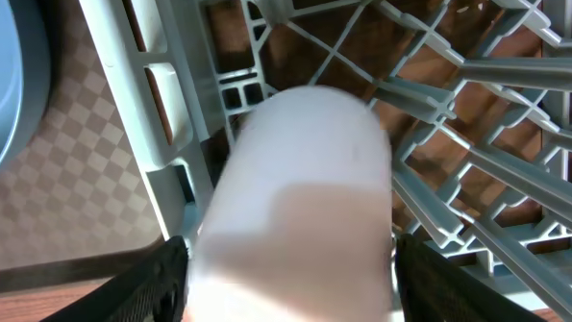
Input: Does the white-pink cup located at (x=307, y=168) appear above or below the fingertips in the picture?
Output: Above.
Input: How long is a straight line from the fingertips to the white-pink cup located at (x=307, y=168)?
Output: About 3.0 cm.
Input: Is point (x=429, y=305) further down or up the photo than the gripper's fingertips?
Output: Down.
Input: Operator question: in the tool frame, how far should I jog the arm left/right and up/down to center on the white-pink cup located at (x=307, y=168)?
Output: 0.7 cm right, then 2.8 cm up.
